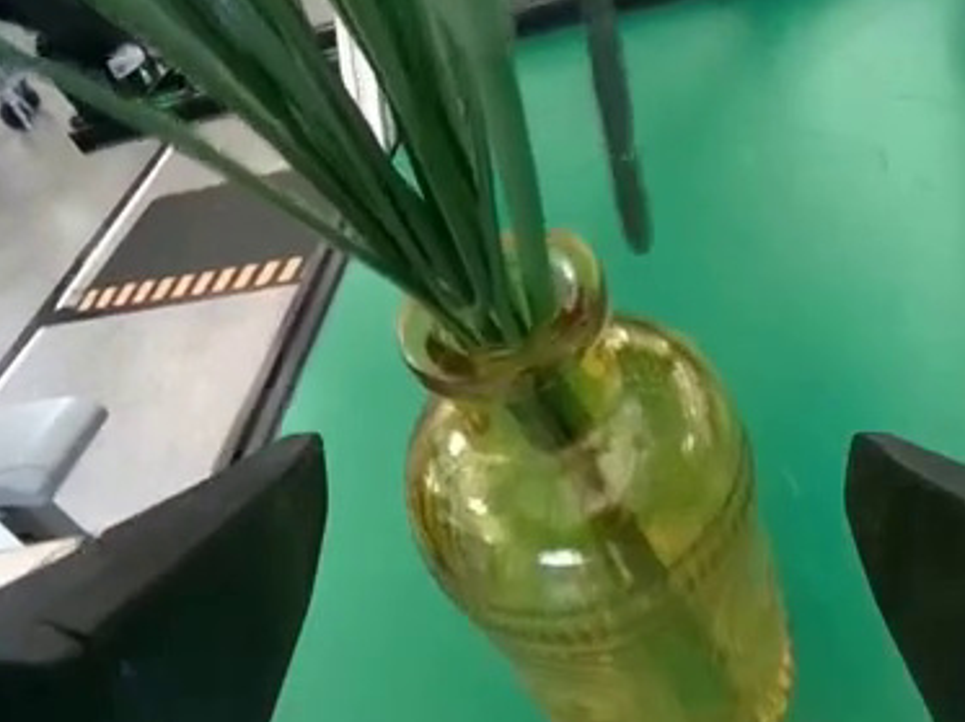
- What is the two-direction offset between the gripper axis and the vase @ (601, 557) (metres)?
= right: 0.005; down: 0.025
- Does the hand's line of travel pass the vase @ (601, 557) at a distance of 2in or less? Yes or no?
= Yes.
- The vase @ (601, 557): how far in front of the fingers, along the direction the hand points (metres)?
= 0.017
